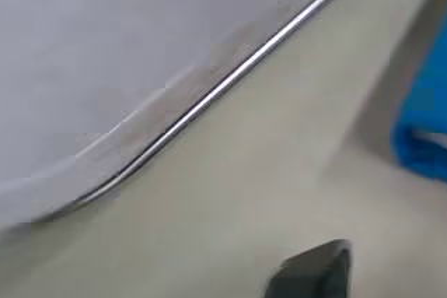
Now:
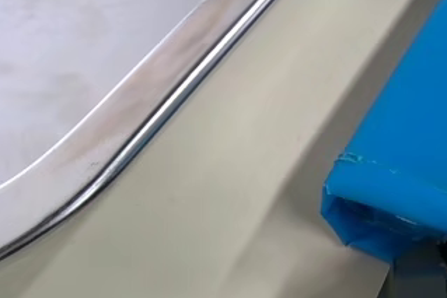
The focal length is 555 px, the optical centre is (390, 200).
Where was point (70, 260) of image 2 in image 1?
[101, 237]
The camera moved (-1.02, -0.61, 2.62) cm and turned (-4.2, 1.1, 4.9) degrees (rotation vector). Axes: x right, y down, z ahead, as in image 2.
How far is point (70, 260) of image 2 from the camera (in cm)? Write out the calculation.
Match in image 1: (101, 237)
Lens distortion: small
Without the rotation = (101, 237) rotated by (4.2, -1.1, -4.9) degrees = (91, 222)
Disparity in y = 222 − 260 = -38 px
Pixels from centre = 222 − 200 = 22 px
Depth = (focal length × move down − pixels from centre × move ahead) ÷ disparity = (555 × (-0.61) − 22 × 2.62) ÷ (-38) = (-338.55 − 57.64) ÷ (-38) = -396.19 ÷ (-38) = 10.4 cm
